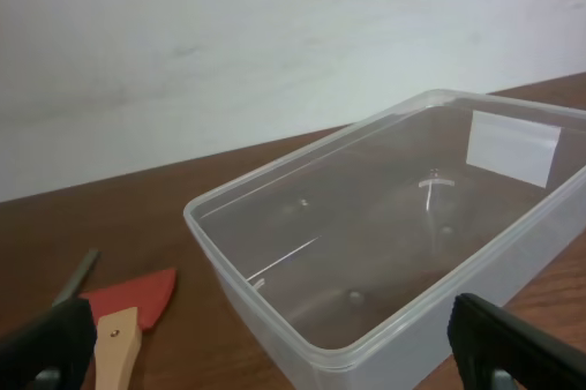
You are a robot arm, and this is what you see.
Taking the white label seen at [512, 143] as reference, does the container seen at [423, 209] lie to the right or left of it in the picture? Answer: Left.
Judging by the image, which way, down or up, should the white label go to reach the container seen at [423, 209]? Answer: Down.
